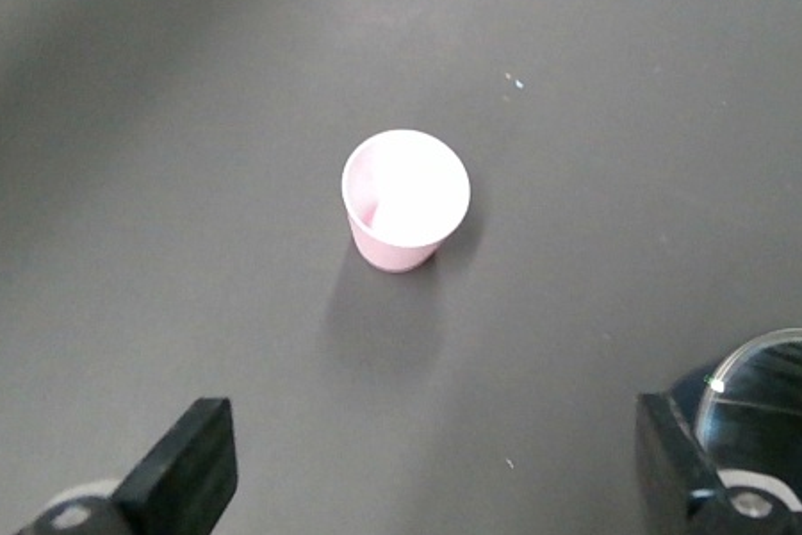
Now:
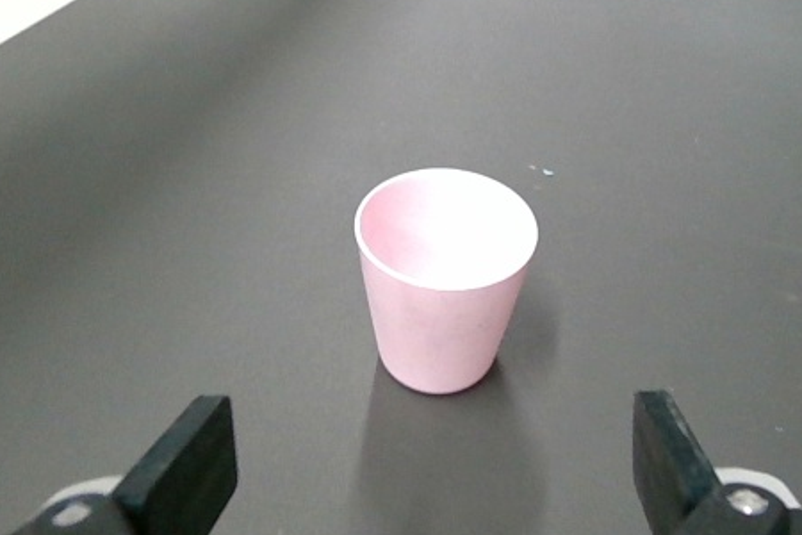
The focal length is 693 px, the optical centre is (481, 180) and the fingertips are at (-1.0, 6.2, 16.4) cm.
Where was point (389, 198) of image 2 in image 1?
[366, 160]
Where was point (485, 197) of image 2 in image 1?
[436, 163]
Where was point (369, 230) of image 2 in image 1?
[350, 186]
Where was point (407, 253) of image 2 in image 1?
[375, 209]
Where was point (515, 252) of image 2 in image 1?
[451, 209]
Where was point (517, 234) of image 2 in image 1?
[455, 199]
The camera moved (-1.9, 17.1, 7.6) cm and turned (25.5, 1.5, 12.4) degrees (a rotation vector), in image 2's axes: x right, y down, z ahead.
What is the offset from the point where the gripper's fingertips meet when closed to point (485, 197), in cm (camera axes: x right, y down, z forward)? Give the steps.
Match in image 1: (436, 163)
Lens distortion: small
With the camera's turn undone = (436, 163) rotated by (-25.5, -1.5, -12.4) degrees = (445, 501)
Disparity in y = 501 - 197 = 304 px
Pixels from centre = 501 - 180 = 321 px
Depth = (focal length × move down - pixels from centre × move ahead) / disparity = (693 × 17.1 - 321 × 7.6) / 304 = (11850.3 - 2439.6) / 304 = 9410.7 / 304 = 31.0 cm
Right of the camera = (x - centre x) × depth / focal length = (485 - 481) × 31.0 / 693 = 0.2 cm
Down from the camera = (y - centre y) × depth / focal length = (197 - 180) × 31.0 / 693 = 0.8 cm
From the fingertips = (right, down, depth) - fingertips = (0.2, 0.8, 31.0) - (-1.0, 6.2, 16.4) = (1.2, -5.4, 14.6) cm
Between the fingers? no
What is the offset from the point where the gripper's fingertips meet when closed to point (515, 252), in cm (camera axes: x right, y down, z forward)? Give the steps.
Match in image 1: (451, 209)
Lens distortion: small
With the camera's turn undone = (451, 209) rotated by (-25.5, -1.5, -12.4) degrees = (472, 554)
Disparity in y = 554 - 252 = 302 px
Pixels from centre = 554 - 180 = 374 px
Depth = (focal length × move down - pixels from centre × move ahead) / disparity = (693 × 17.1 - 374 × 7.6) / 302 = (11850.3 - 2842.4) / 302 = 9007.9 / 302 = 29.8 cm
Right of the camera = (x - centre x) × depth / focal length = (515 - 481) × 29.8 / 693 = 1.5 cm
Down from the camera = (y - centre y) × depth / focal length = (252 - 180) × 29.8 / 693 = 3.1 cm
From the fingertips = (right, down, depth) - fingertips = (1.5, 3.1, 29.8) - (-1.0, 6.2, 16.4) = (2.5, -3.1, 13.4) cm
Between the fingers? no
